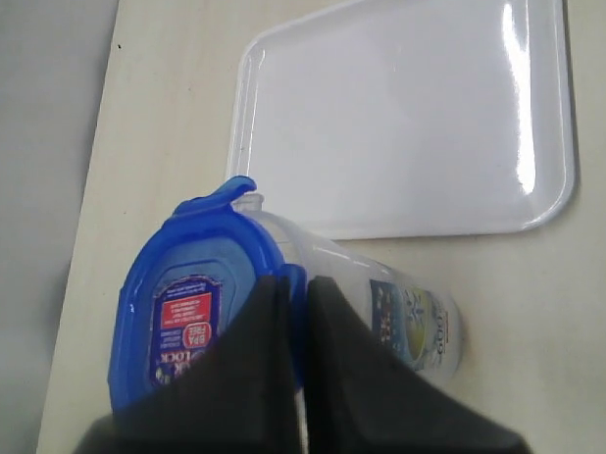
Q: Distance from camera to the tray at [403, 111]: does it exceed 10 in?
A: yep
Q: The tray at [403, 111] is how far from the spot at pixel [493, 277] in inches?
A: approx. 5.0 in
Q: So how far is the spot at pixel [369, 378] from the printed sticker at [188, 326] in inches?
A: approx. 3.4 in
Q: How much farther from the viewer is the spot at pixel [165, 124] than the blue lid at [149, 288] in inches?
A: approx. 13.6 in
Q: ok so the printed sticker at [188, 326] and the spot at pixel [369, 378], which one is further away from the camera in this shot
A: the printed sticker at [188, 326]
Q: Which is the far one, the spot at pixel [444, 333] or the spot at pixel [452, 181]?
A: the spot at pixel [452, 181]
